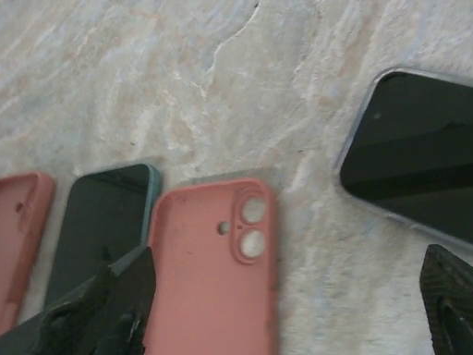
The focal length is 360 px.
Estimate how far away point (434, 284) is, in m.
0.088
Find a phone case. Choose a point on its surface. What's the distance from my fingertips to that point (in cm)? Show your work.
Where the fingertips would meet: at (289, 265), depth ≈ 9.5 cm
Phone case: at (16, 201), depth ≈ 26.6 cm
Forward = object depth - fingertip depth = 26.6 - 9.5 = 17.1 cm
Right of the fingertips ≈ -19.9 cm
Down from the fingertips ≈ 1.6 cm
Total distance = sqrt(forward^2 + right^2 + down^2) = sqrt(17.1^2 + (-19.9)^2 + 1.6^2) = 26.3 cm
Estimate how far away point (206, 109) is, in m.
0.241
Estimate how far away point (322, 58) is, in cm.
22.3
